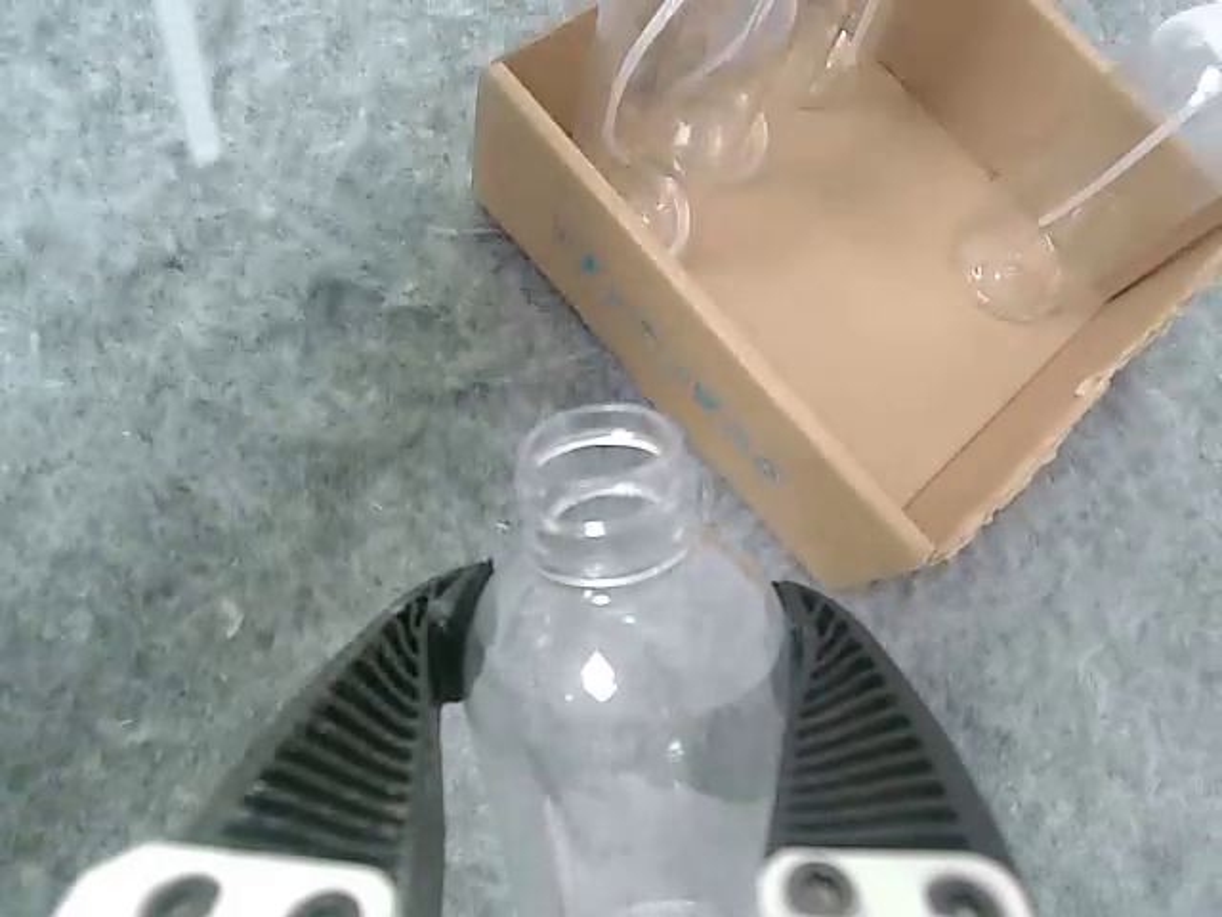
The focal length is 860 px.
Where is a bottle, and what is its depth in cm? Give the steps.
Position in the image: (631, 650)
Endpoints: (466, 661), (787, 661)
Size in pixels = 787 − 466 = 321 px
True size ≈ 4.3 cm
Depth = focal length × true size ÷ size in pixels = 860 × 4.3 ÷ 321 = 11.5 cm
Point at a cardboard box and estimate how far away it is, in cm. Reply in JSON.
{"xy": [816, 342], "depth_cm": 26.5}
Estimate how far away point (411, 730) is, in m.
0.10
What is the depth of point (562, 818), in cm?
11.5
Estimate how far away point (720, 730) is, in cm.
11.1
